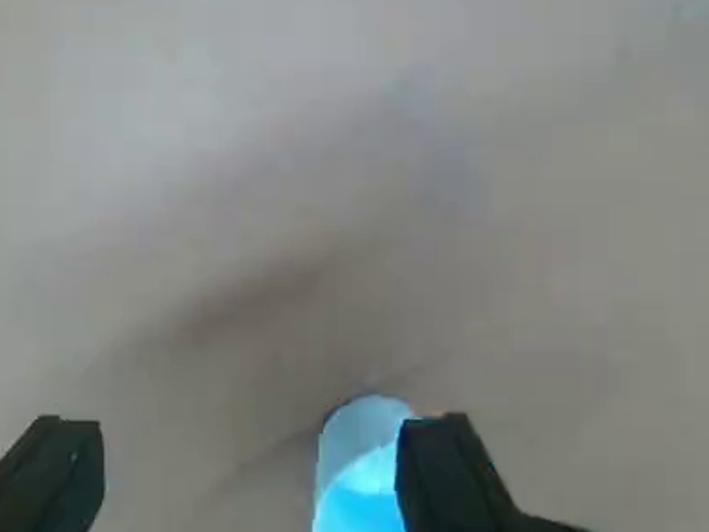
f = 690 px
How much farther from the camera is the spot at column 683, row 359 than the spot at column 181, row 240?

56 millimeters

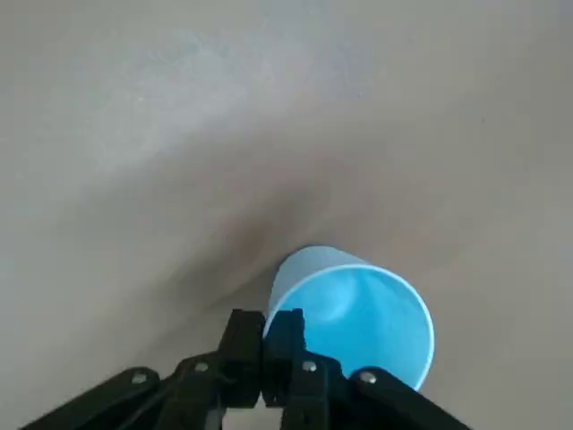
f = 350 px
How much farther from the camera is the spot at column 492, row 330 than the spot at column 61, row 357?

59 millimeters

